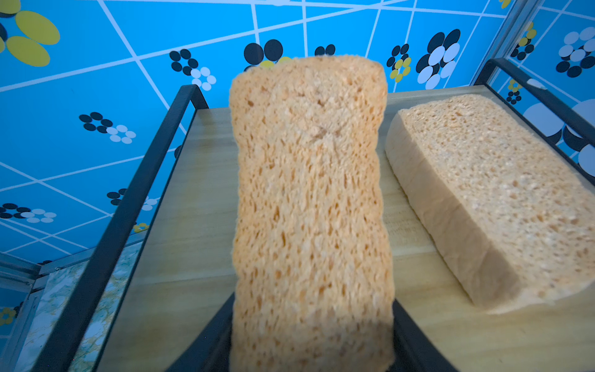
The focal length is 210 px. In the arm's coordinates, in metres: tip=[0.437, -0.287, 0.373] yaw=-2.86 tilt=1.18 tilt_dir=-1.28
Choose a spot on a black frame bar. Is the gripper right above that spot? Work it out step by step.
Black frame bar: pixel (69, 322)
Going straight down, the gripper lands at: (309, 293)
Gap right in the image ≈ -0.095 m
Gap up in the image ≈ -0.010 m
Image right, in the arm's axes = (cos(yaw), sin(yaw)) = (cos(-2.86), sin(-2.86)) = (-0.961, -0.278)
Image up, in the arm's axes = (-sin(yaw), cos(yaw)) = (0.278, -0.961)
Move = gap right × image right + gap up × image up = -0.095 × (-0.961, -0.278) + (-0.010) × (0.278, -0.961) = (0.089, 0.036) m
New position = tip + move = (0.437, -0.287) + (0.089, 0.036) = (0.526, -0.251) m
Distance to move = √(0.089² + 0.036²) = 0.096 m
Lined up (within 0.02 m)? 0.096 ≥ 0.02, so no
